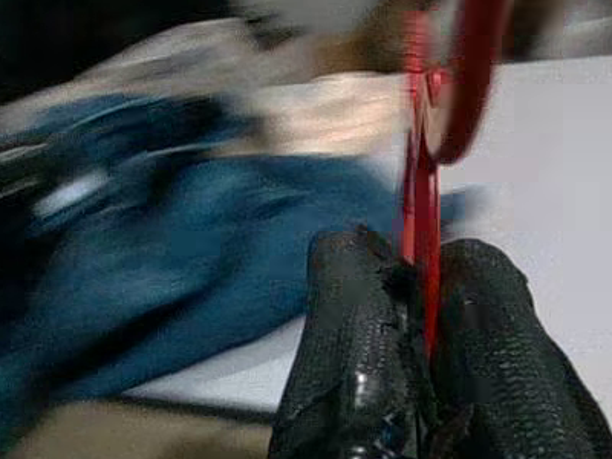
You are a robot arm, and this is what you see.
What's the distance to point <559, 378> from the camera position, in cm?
6.3
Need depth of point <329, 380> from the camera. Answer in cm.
6.2
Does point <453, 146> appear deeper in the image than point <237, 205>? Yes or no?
No.
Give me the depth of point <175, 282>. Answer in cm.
35.6
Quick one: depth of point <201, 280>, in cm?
36.1
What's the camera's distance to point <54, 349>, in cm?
35.4
